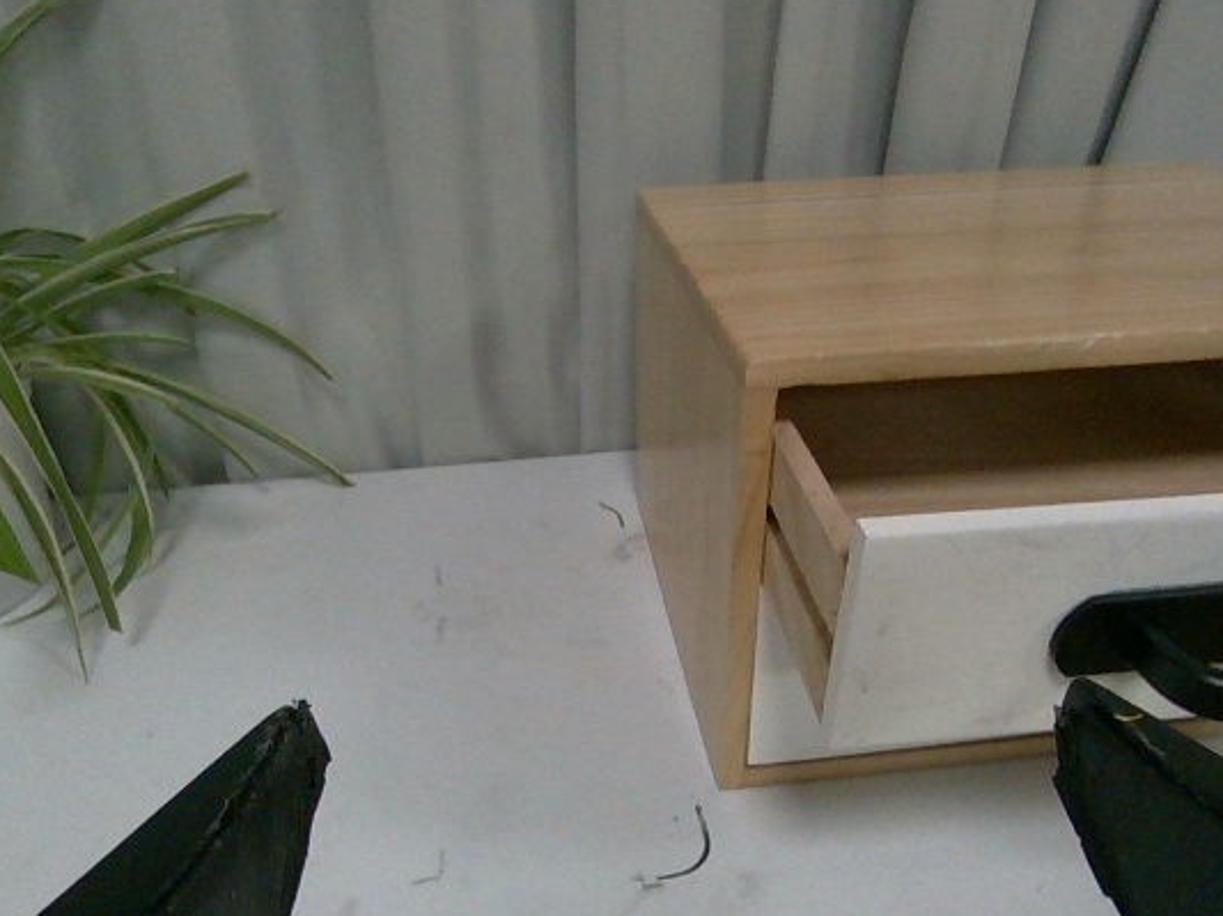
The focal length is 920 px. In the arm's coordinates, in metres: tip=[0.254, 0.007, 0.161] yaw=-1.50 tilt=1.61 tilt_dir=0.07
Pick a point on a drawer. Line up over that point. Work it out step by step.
Drawer: pixel (994, 625)
Going straight down, the gripper lands: below the picture
Gap right in the picture ≈ 0.107 m
Gap up in the picture ≈ 0.126 m
Picture right, in the arm's axes = (cos(yaw), sin(yaw)) = (cos(-1.50), sin(-1.50)) = (0.071, -0.997)
Picture up, in the arm's axes = (-sin(yaw), cos(yaw)) = (0.997, 0.071)
Move = gap right * picture right + gap up * picture up = 0.107 * (0.071, -0.997) + 0.126 * (0.997, 0.071) = (0.133, -0.098) m
Target = tip + move = (0.254, 0.007) + (0.133, -0.098) = (0.387, -0.091) m
Length of the move = sqrt(0.133^2 + (-0.098)^2) = 0.165 m
Lined up to begin with (within 0.02 m)? 0.165 >= 0.02, so no
